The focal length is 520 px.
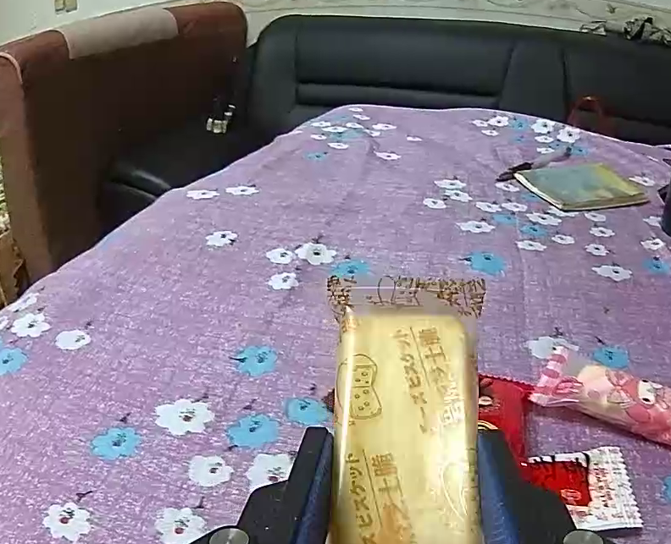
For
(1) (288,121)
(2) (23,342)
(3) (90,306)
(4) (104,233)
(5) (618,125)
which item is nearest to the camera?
(2) (23,342)

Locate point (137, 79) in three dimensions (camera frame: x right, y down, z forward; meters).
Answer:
(-0.575, -0.549, 1.343)

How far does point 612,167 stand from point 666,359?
324 millimetres

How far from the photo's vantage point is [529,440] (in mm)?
201

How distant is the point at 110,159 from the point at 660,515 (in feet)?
4.77

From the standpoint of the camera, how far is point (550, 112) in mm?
1278

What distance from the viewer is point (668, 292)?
28.3cm

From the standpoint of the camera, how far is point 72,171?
1.22m

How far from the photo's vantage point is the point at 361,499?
0.11 m

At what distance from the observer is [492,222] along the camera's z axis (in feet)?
1.27

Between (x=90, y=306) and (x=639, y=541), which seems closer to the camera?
(x=639, y=541)

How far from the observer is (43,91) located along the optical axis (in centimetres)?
106.4

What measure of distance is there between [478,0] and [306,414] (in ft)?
5.39

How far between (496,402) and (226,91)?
1.69 m

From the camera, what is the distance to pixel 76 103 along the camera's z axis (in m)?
1.17

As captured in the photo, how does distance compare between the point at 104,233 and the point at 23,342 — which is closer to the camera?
the point at 23,342

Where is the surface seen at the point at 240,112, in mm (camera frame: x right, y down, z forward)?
(-319, -521, 1628)

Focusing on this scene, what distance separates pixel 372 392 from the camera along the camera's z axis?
123mm

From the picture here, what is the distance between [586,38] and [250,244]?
1387 millimetres

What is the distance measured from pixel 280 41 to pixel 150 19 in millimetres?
432

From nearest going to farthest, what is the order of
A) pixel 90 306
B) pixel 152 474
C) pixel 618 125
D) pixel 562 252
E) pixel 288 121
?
pixel 152 474
pixel 90 306
pixel 562 252
pixel 618 125
pixel 288 121

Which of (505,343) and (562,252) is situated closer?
(505,343)

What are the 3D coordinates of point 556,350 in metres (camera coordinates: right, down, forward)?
(0.107, 0.038, 0.235)
